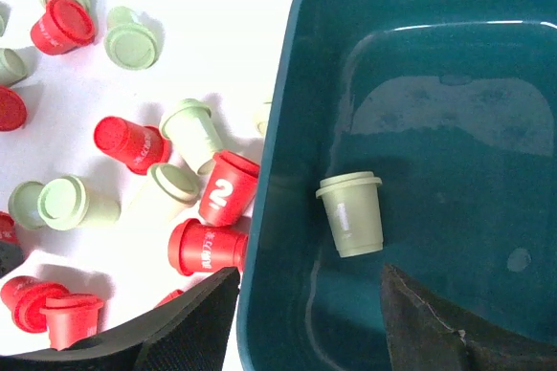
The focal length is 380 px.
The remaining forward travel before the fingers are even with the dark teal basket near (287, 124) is 0.079 meters.
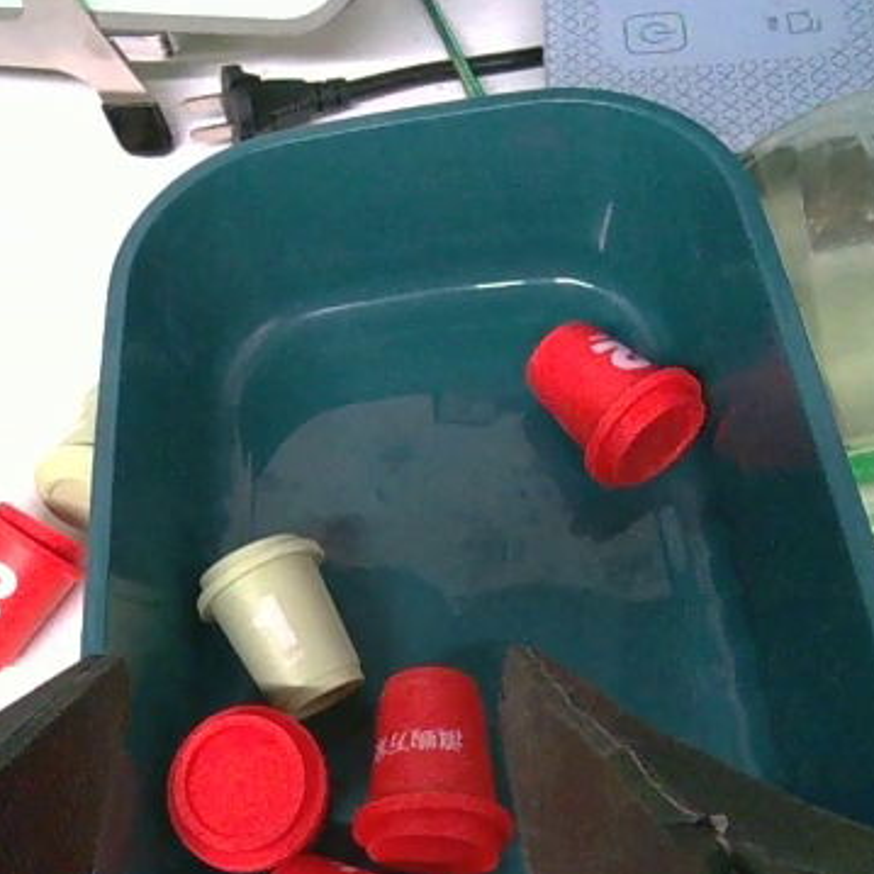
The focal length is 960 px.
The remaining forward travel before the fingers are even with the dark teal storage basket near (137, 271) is 0.142 meters.
